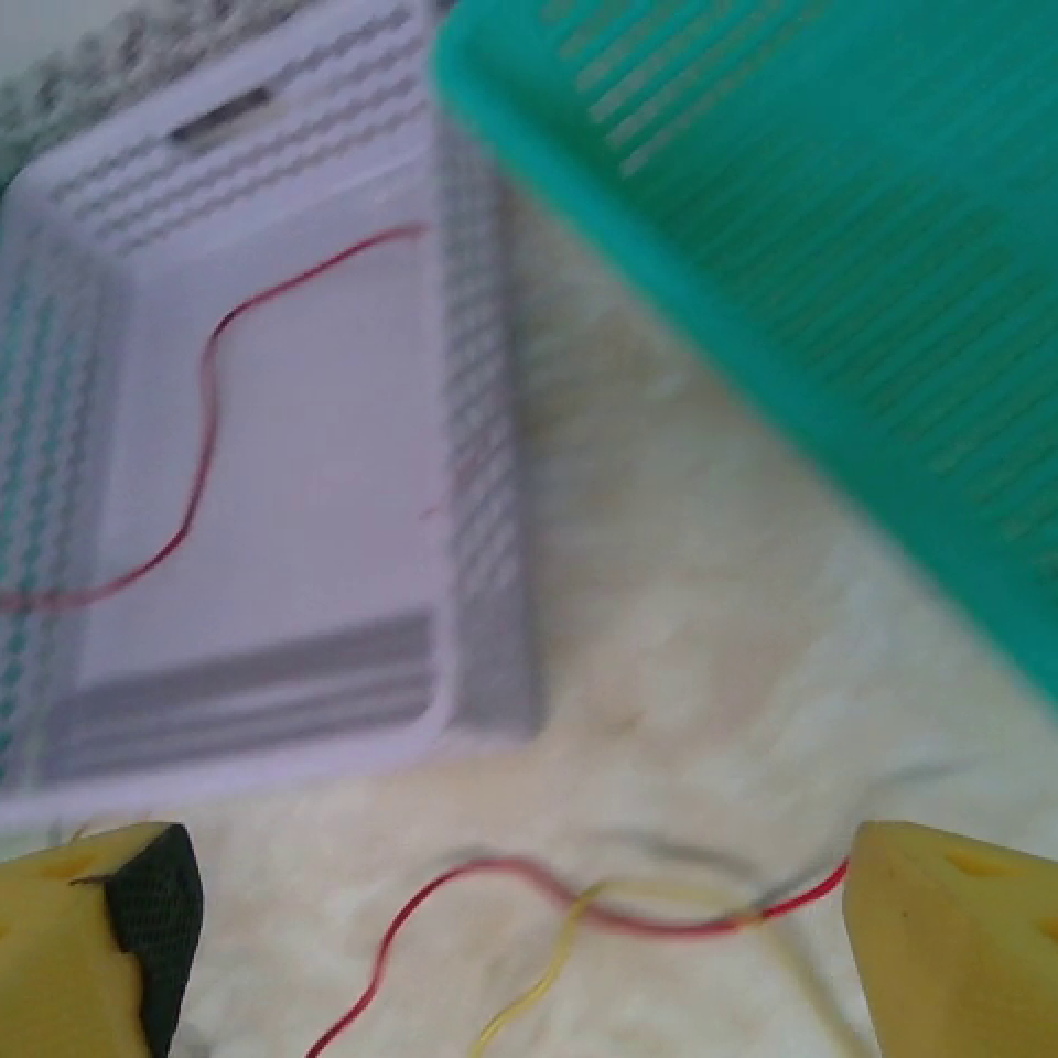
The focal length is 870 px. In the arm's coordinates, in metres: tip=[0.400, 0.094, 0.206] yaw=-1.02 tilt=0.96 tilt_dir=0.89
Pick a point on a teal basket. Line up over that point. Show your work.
Teal basket: at (929, 219)
Where the gripper would land: (804, 906)
Gap right in the image ≈ 0.078 m
Gap up in the image ≈ 0.226 m
Image right, in the arm's axes = (cos(yaw), sin(yaw)) = (cos(-1.02), sin(-1.02)) = (0.523, -0.852)
Image up, in the arm's axes = (-sin(yaw), cos(yaw)) = (0.852, 0.523)
Move = gap right × image right + gap up × image up = 0.078 × (0.523, -0.852) + 0.226 × (0.852, 0.523) = (0.233, 0.052) m
Goal = tip + move = (0.400, 0.094) + (0.233, 0.052) = (0.633, 0.146) m
Length of the move = √(0.233² + 0.052²) = 0.239 m
Lined up already (within 0.02 m)? 0.239 ≥ 0.02, so no
